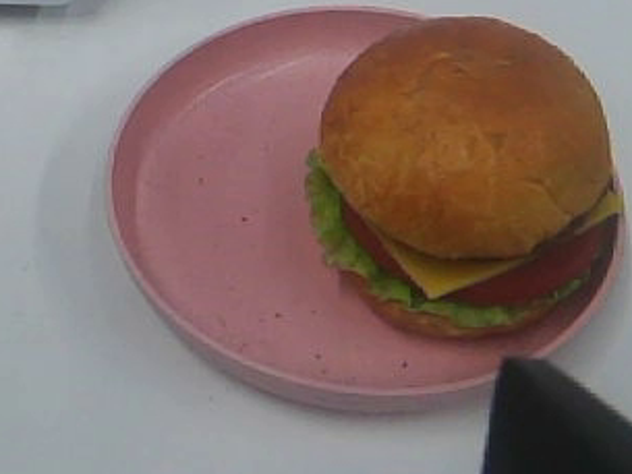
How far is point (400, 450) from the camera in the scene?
15.01 inches

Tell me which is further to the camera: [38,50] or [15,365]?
[38,50]

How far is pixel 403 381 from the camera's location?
0.392 m

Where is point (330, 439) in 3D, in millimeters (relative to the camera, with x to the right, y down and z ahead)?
(5, 72, 382)

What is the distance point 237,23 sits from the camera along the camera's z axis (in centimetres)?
48.3

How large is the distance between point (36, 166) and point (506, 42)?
0.214 metres

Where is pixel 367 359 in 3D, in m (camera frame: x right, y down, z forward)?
(0.019, 0.045, 0.398)

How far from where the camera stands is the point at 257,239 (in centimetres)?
43.1

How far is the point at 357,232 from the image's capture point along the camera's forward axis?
380 mm

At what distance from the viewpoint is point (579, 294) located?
1.287 ft

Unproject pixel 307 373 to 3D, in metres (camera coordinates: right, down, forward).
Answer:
(-0.003, 0.051, 0.393)

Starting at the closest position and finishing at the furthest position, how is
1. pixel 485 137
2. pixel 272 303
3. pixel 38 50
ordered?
1. pixel 485 137
2. pixel 272 303
3. pixel 38 50

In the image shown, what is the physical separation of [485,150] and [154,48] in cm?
22.4

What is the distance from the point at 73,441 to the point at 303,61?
0.214 meters

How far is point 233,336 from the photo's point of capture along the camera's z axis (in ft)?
1.316

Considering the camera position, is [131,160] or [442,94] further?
[131,160]

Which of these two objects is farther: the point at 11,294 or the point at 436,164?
the point at 11,294

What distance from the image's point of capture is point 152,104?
0.457m

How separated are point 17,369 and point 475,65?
203 millimetres

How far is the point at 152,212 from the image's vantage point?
0.435 meters

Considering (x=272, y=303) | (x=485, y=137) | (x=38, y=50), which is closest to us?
(x=485, y=137)

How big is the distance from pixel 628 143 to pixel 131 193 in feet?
0.723

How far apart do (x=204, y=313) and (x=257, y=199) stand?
0.062 m
